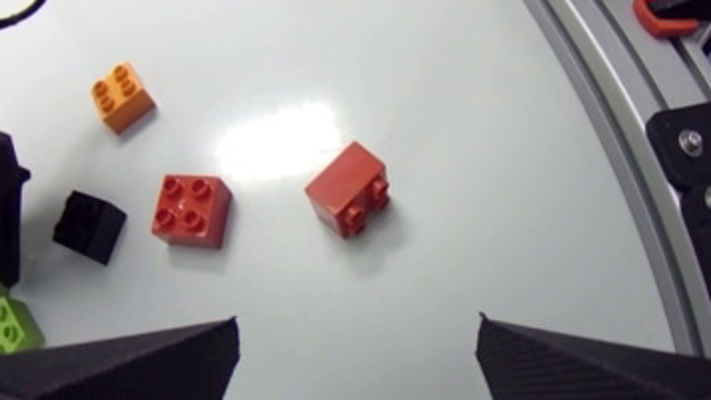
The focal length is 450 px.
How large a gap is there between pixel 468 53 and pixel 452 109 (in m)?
0.042

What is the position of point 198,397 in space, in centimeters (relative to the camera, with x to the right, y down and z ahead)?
(-3.5, 4.4, 9.0)

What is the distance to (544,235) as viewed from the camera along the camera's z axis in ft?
0.677

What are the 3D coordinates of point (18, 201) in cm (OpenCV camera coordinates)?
(-17.8, -0.1, 19.2)

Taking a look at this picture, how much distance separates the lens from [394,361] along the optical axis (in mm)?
191

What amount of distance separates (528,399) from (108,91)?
269mm

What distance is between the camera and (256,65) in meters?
0.261

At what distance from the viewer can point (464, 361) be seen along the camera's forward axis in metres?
0.188

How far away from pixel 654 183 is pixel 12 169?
0.288 metres

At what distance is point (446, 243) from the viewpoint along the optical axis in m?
0.209

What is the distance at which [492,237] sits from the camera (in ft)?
0.684

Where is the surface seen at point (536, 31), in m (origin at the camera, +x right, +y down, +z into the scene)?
(0.113, -0.106, 0.254)

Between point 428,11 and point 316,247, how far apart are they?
0.163 metres

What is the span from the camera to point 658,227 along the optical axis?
18.5 cm

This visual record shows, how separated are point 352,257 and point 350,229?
0.050ft

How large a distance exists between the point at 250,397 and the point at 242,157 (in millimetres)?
123

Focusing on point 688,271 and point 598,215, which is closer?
point 688,271

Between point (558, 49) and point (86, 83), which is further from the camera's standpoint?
point (86, 83)

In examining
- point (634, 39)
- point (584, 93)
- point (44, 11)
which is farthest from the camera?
point (44, 11)

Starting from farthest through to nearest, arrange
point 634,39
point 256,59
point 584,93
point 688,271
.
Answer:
point 256,59
point 584,93
point 634,39
point 688,271

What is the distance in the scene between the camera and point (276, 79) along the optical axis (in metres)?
0.255

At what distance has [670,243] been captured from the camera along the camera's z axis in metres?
0.179

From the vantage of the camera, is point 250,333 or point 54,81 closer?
point 250,333
